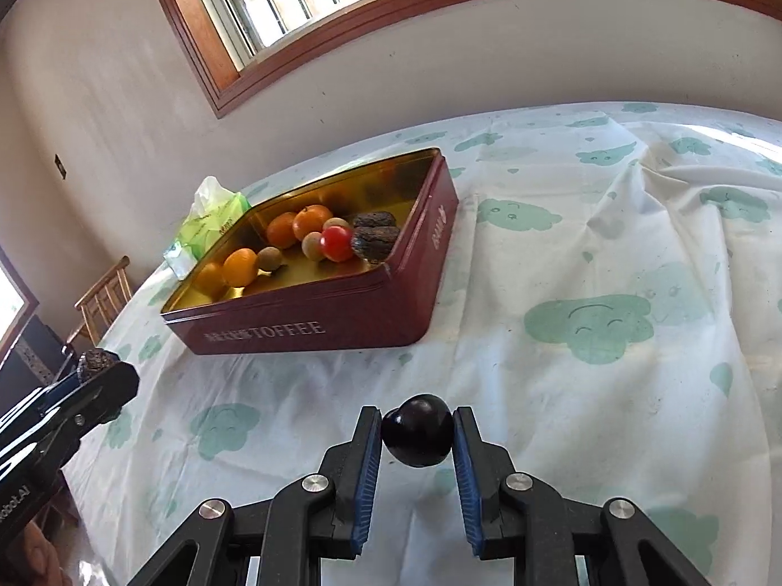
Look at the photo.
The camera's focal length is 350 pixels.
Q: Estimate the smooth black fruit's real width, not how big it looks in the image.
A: 1.0 in.
